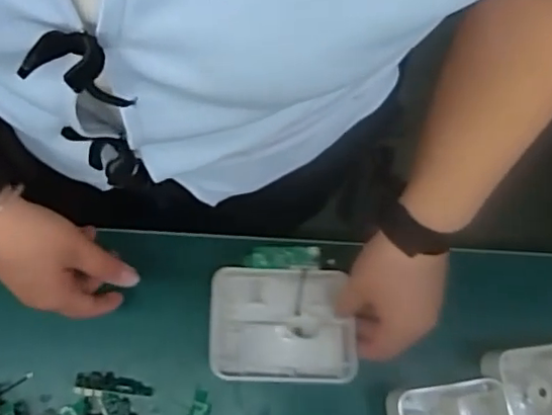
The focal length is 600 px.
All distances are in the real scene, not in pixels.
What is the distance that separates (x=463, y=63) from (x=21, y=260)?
337mm

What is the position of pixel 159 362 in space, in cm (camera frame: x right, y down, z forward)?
(-11.2, 14.7, 56.2)

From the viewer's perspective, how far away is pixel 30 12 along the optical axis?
0.213 m

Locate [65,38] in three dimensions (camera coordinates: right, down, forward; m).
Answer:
(-0.079, -0.062, 0.215)

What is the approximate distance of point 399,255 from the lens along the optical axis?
47.7 cm

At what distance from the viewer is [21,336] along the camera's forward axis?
21.34 inches

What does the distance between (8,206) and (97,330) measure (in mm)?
192

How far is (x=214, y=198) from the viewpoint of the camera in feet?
1.506

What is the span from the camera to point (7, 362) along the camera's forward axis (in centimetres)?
53.5

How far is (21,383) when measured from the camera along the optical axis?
53.7cm

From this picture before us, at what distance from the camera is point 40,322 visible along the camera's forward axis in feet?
1.802

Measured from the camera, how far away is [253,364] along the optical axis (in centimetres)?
53.6

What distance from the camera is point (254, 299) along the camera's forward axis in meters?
0.575

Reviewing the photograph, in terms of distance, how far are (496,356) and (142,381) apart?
1.062ft

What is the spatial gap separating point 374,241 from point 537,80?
0.172m

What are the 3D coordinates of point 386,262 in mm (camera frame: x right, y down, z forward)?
(85, 44, 491)

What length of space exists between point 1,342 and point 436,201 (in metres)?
0.401
